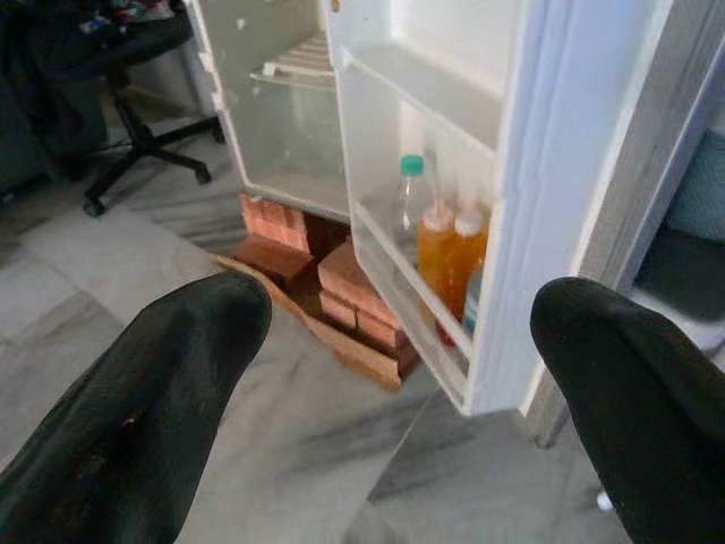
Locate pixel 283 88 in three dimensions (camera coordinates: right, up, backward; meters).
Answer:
(-0.164, 0.368, -0.923)

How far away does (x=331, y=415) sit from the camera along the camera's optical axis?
859 mm

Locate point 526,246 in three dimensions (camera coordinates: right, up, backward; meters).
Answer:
(0.122, 0.019, -0.350)

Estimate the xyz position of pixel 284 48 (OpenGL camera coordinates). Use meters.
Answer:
(-0.165, 0.458, -0.938)

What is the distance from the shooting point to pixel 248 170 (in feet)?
3.231

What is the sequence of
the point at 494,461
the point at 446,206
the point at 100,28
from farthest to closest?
the point at 100,28 > the point at 494,461 > the point at 446,206

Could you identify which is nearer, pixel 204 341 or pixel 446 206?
pixel 204 341

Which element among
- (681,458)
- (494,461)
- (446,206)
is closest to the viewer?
(681,458)

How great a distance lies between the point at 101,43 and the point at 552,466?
1338mm

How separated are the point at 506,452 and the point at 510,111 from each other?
25.94 inches

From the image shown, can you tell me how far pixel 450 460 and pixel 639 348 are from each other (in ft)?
2.567

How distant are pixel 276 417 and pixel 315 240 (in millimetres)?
396

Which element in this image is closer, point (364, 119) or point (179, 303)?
point (179, 303)

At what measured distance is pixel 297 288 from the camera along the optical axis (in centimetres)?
102.6

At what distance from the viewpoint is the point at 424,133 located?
54.4 cm

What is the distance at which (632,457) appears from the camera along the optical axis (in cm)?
7.0

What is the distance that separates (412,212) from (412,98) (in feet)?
0.593

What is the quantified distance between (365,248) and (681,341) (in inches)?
25.56

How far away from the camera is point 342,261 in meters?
0.880

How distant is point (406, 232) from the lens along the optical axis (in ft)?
2.026

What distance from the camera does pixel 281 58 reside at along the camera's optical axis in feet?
2.905

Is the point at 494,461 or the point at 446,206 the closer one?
the point at 446,206

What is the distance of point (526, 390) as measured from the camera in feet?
1.595
